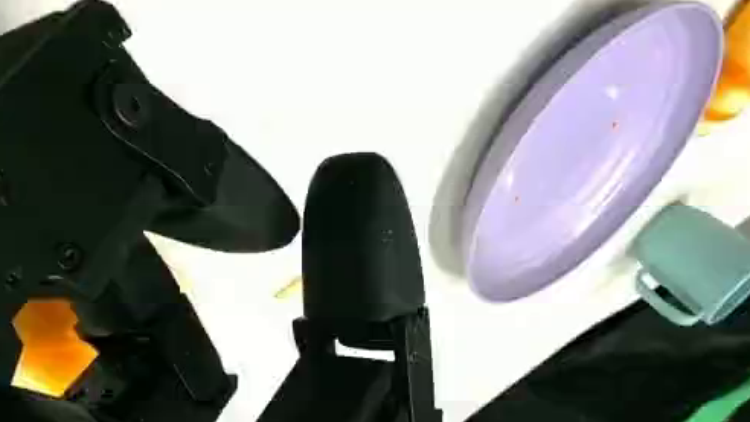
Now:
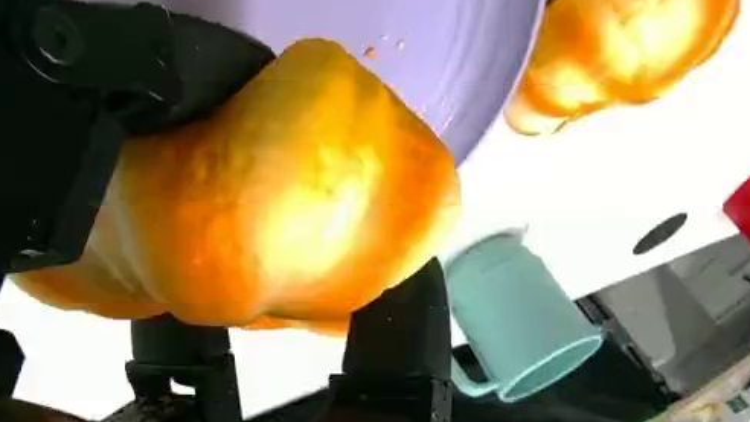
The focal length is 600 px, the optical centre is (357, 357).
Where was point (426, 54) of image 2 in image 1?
[643, 113]
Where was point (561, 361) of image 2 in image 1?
[747, 283]
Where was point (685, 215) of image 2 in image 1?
out of view
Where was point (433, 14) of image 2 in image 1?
[649, 91]
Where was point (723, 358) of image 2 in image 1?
out of view
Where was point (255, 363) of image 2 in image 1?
[518, 343]
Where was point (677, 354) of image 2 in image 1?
out of view
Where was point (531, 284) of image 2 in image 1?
[709, 232]
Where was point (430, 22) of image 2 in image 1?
[647, 96]
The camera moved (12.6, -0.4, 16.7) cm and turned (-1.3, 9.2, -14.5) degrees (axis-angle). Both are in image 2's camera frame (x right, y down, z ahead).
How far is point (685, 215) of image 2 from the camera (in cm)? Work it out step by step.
Same point in image 1: out of view, so can't triangulate
Depth by eye ≈ 54.9 cm
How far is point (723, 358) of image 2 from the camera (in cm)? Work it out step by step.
Same point in image 1: out of view, so can't triangulate
Depth by eye ≈ 167.9 cm
